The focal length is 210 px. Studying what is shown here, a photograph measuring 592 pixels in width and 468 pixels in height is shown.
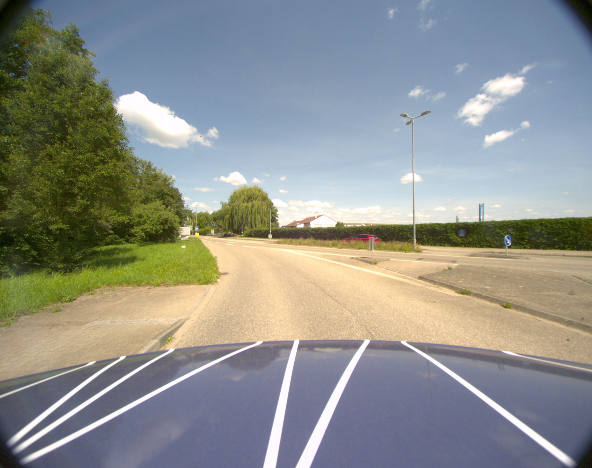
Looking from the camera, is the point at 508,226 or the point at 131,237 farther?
the point at 131,237

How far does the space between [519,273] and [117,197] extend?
61.0 ft

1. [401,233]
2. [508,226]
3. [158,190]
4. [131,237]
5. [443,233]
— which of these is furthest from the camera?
[131,237]

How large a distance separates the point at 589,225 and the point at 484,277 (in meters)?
17.4

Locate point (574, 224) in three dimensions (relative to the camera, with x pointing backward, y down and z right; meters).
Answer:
(-15.71, -0.88, 20.99)

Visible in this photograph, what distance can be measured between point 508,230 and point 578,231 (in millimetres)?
3710

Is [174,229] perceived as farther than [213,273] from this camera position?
Yes

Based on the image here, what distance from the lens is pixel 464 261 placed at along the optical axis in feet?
38.9

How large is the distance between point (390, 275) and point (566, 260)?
14.4 m

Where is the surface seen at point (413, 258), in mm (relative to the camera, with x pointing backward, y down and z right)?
(-13011, 1397, 7298)

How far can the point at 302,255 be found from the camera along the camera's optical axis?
1513 centimetres

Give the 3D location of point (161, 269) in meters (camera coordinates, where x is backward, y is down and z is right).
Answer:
(-9.33, 1.51, -6.10)

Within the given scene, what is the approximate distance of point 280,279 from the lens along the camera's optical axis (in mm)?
7814

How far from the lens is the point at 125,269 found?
32.4 feet

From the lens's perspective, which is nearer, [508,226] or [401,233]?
[508,226]

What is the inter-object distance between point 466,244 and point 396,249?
9832mm

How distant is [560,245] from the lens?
16.2 meters

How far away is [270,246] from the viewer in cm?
2329

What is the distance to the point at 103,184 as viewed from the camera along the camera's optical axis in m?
9.21

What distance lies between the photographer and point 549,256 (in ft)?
48.3

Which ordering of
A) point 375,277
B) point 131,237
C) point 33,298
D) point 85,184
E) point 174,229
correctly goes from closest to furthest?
point 33,298 < point 375,277 < point 85,184 < point 174,229 < point 131,237

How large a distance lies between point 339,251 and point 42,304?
54.5 ft

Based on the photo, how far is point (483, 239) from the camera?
19205 mm
